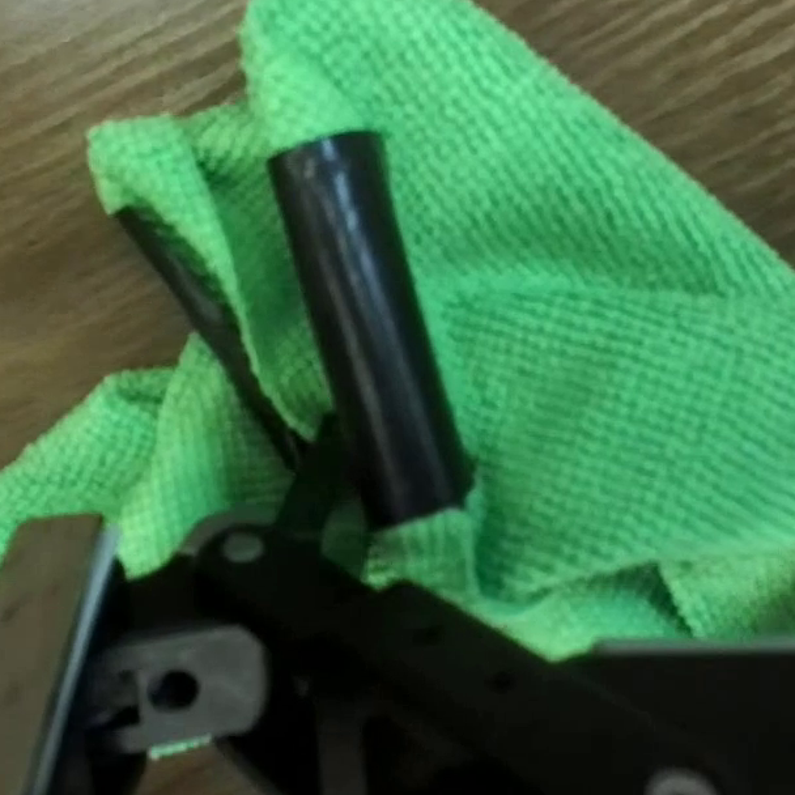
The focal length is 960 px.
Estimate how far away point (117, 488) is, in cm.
15.7
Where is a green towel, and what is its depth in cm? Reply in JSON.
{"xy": [683, 394], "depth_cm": 14.0}
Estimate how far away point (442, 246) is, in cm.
14.7
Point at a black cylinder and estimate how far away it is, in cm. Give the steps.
Position in the image: (328, 171)
Opposite edges: (320, 140), (421, 516)
Span in the image = √((421 - 320)² + (516 - 140)²) = 389 px
Physical span ≈ 5.3 cm
Depth = focal length · physical span / span in the image = 960 · 5.3 / 389 = 13.1 cm
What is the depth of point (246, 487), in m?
0.15
